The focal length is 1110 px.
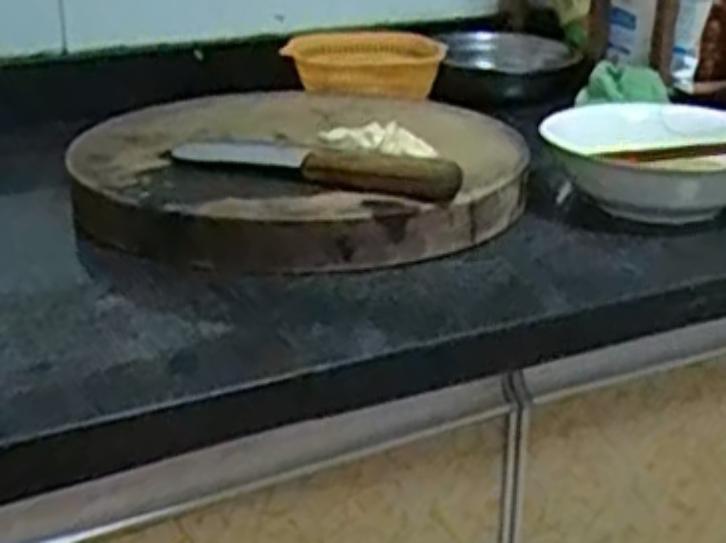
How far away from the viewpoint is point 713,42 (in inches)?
42.23

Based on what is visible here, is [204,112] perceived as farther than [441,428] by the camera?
Yes

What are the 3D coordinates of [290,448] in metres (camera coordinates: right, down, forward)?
(-0.040, 0.098, 0.612)

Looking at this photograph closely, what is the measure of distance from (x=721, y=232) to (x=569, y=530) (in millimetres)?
229

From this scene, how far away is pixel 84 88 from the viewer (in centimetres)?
98.9

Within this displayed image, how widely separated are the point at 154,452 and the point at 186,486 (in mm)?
35

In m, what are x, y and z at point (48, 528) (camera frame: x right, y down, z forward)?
(-0.161, 0.131, 0.565)

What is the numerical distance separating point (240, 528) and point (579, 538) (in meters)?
0.274

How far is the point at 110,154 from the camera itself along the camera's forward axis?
0.791m

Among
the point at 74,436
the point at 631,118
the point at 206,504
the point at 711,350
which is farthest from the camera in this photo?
the point at 631,118

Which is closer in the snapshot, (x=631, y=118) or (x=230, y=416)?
(x=230, y=416)

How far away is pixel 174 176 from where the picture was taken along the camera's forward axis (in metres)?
0.749

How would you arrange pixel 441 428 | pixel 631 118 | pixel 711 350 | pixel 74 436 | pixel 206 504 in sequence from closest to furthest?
pixel 74 436 → pixel 206 504 → pixel 441 428 → pixel 711 350 → pixel 631 118

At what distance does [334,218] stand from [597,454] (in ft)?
0.805

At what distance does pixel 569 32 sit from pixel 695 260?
17.80 inches

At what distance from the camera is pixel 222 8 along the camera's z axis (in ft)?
4.199

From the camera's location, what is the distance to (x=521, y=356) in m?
0.645

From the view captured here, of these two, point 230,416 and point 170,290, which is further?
point 170,290

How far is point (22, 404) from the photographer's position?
0.572 metres

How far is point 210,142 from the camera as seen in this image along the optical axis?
0.810 meters

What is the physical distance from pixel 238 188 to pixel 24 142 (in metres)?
0.360

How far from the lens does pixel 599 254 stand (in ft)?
2.375

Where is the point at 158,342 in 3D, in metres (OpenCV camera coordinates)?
(-0.114, 0.040, 0.617)
